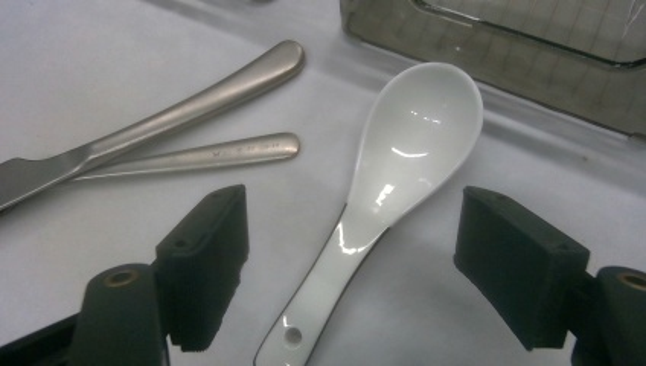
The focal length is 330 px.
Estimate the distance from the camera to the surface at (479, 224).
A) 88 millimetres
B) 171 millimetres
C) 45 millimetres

A

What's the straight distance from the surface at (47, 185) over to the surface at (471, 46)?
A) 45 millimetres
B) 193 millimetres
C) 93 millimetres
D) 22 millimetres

B

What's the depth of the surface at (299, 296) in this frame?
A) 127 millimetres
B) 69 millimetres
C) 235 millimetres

A

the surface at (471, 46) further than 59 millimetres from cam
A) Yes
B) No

A

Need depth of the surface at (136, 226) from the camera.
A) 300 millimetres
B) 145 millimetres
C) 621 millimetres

B

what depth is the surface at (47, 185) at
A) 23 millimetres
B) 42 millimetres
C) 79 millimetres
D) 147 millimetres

D

